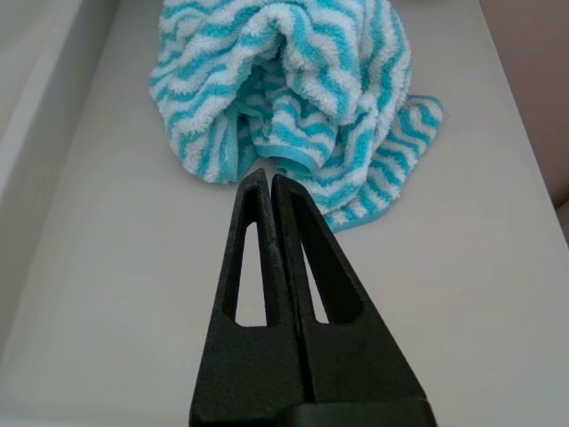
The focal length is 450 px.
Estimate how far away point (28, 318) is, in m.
0.283
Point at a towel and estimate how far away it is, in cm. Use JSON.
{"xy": [262, 34], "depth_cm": 26.6}
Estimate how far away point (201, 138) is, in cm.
30.5
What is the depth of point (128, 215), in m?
0.322
